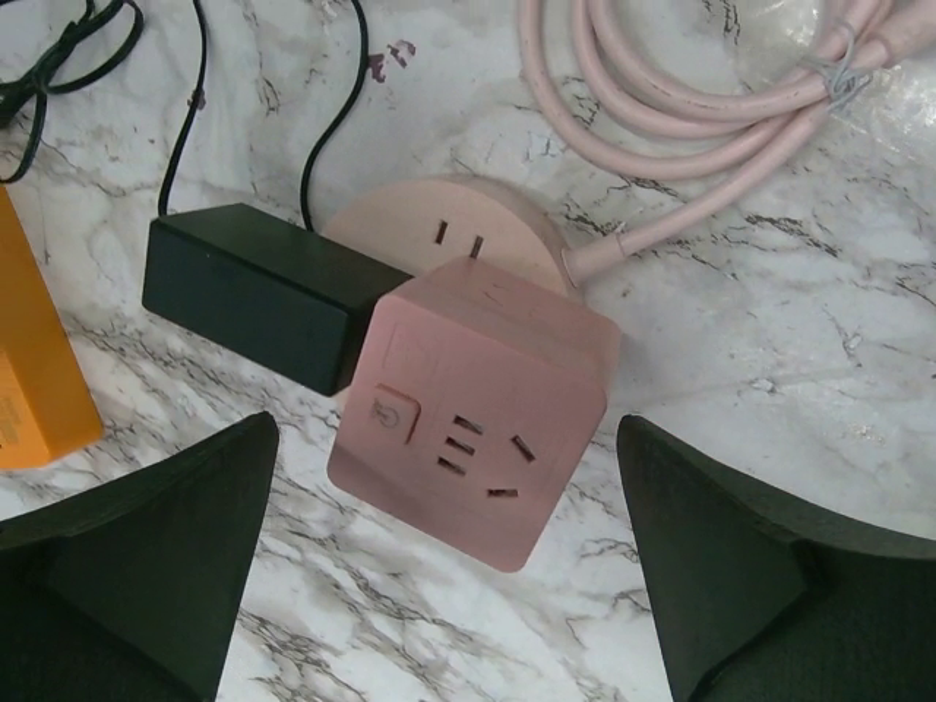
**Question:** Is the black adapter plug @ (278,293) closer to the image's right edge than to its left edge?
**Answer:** No

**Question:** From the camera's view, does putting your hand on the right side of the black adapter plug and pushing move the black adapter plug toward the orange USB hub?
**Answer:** Yes

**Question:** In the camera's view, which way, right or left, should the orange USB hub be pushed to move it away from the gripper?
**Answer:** Left

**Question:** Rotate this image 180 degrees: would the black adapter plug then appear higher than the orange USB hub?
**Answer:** No

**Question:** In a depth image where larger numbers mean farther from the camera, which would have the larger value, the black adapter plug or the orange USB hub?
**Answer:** The orange USB hub

